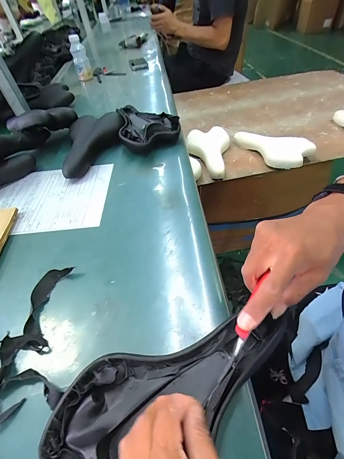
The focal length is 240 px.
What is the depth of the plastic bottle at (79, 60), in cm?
104.5
